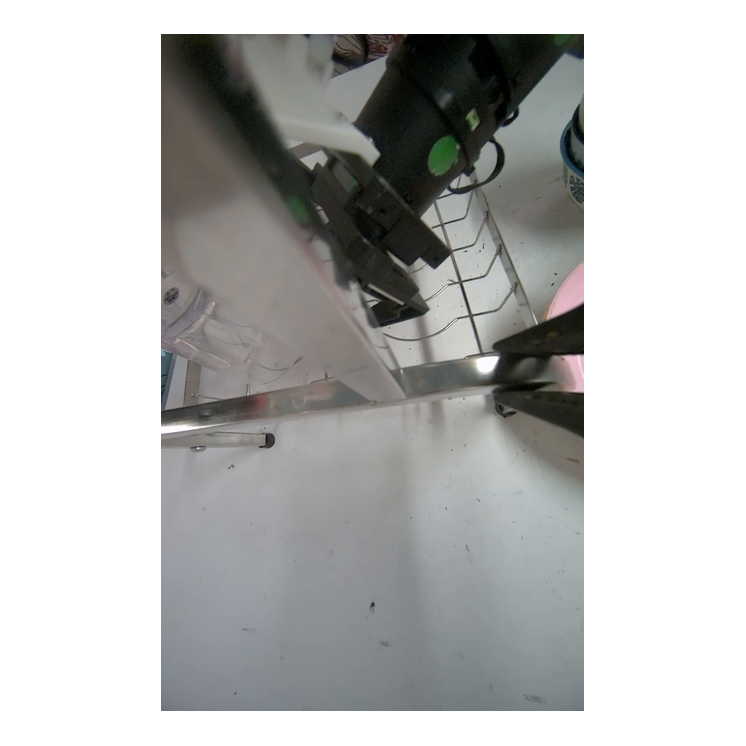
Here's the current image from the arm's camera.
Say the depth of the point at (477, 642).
17.2 cm

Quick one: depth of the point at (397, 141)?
11.5 cm

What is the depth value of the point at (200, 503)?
26.1 cm

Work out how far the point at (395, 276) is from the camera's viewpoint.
11.9 cm

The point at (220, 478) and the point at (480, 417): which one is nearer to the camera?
The point at (480, 417)

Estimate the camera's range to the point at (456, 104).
10.7 cm

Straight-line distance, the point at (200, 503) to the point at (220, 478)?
3.3 cm

